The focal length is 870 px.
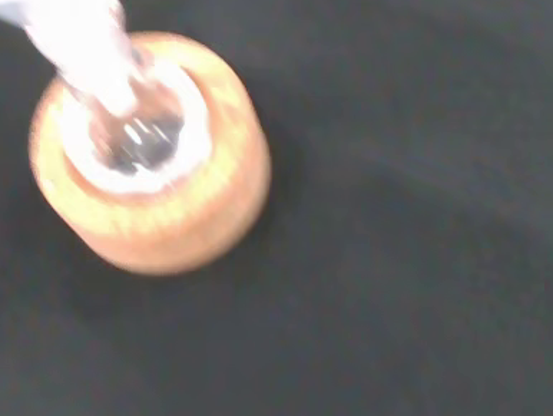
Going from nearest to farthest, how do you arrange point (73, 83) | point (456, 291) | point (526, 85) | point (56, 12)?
point (56, 12) → point (73, 83) → point (456, 291) → point (526, 85)

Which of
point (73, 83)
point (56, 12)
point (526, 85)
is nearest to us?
point (56, 12)

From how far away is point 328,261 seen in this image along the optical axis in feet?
1.01

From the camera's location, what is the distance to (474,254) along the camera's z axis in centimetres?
30.1

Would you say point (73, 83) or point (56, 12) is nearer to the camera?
point (56, 12)

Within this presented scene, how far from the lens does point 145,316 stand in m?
0.31

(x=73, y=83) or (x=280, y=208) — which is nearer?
(x=73, y=83)

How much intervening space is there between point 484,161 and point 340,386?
9.7 cm

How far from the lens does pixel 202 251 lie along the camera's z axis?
0.31 metres

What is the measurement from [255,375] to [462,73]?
13.8cm

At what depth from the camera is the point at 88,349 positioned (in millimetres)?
309

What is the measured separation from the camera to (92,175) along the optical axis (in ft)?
0.97

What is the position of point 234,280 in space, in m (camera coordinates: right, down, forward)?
(-0.015, 0.026, 0.312)

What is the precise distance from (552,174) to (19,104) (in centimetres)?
21.1

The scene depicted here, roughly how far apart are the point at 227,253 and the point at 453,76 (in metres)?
0.11

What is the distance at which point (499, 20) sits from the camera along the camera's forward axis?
13.43 inches

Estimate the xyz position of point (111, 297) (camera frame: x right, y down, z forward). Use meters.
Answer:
(-0.060, 0.033, 0.317)

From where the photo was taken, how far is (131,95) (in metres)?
0.28

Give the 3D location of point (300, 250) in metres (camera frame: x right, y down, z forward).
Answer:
(0.008, 0.015, 0.313)

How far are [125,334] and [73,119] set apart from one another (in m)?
0.08

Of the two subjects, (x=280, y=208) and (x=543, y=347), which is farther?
(x=280, y=208)

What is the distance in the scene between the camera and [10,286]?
32.5 centimetres
